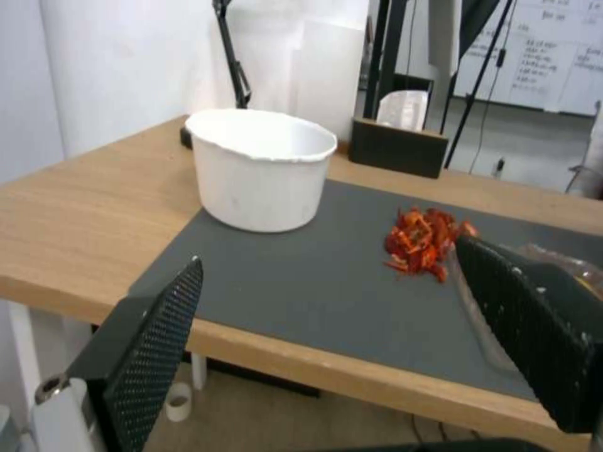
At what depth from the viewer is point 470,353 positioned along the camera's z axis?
29.7 cm

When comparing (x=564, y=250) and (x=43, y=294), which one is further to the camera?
(x=564, y=250)

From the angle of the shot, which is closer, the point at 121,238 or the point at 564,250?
the point at 121,238

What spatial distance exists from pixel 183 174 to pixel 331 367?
41.1cm

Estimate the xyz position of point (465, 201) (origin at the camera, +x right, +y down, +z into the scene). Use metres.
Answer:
(0.350, -0.043, 0.649)

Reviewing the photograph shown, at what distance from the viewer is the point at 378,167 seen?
2.482 feet

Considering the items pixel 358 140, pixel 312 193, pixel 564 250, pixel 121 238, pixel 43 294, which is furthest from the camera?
pixel 358 140

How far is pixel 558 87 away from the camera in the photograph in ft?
7.64

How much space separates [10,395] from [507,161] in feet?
11.39

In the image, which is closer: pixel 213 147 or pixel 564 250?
pixel 213 147

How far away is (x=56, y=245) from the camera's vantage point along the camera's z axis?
344 millimetres

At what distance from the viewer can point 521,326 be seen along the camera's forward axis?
82 millimetres

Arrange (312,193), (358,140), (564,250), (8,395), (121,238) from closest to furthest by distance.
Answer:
(121,238), (312,193), (564,250), (358,140), (8,395)

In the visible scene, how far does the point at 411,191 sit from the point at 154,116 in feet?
2.46

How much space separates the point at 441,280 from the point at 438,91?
8.019 ft

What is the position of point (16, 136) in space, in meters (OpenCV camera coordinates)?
(-0.758, -0.182, 0.797)

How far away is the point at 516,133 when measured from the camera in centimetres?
270.8

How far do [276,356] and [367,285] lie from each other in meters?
0.14

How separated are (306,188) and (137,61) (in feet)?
2.40

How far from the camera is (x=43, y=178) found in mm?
460

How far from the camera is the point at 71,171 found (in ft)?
1.62

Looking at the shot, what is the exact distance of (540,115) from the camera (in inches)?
103.25

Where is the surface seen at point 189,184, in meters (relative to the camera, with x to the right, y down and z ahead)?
(-0.193, -0.056, 0.523)
